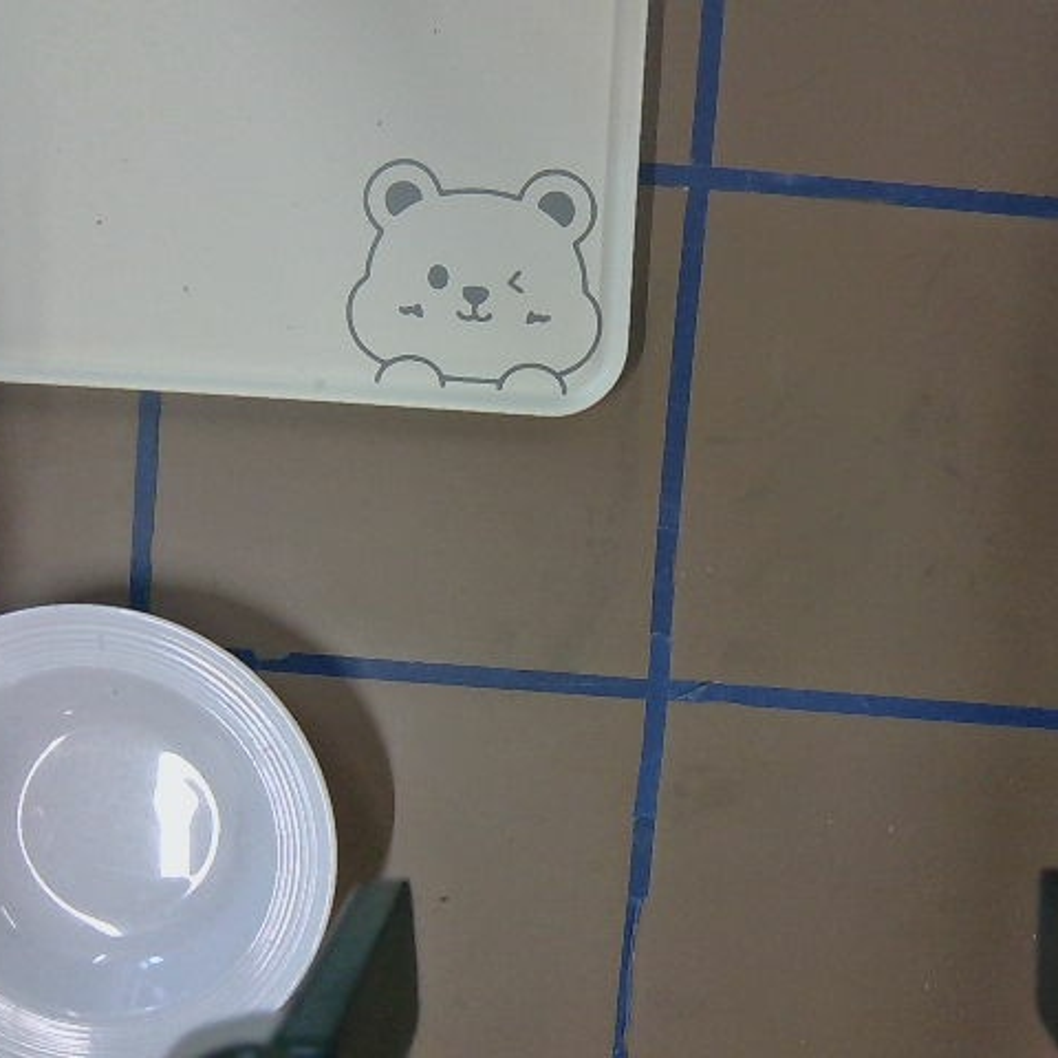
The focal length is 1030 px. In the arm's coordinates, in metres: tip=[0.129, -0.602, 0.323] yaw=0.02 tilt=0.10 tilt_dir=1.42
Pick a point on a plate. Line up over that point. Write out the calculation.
Plate: pixel (137, 832)
Spot straight below the gripper: (660, 644)
Offset right in the picture ≈ -0.249 m
Offset up in the picture ≈ -0.082 m
Picture right, in the arm's axes = (cos(yaw), sin(yaw)) = (cos(0.02), sin(0.02)) = (1.000, 0.020)
Picture up, in the arm's axes = (-sin(yaw), cos(yaw)) = (-0.020, 1.000)
Move = offset right × picture right + offset up × picture up = -0.249 × (1.000, 0.020) + (-0.082) × (-0.020, 1.000) = (-0.247, -0.087) m
Target = tip + move = (0.129, -0.602) + (-0.247, -0.087) = (-0.118, -0.689) m
Length of the move = √((-0.247)² + (-0.087)²) = 0.262 m
Lined up to begin with (within 0.02 m)? 0.262 ≥ 0.02, so no
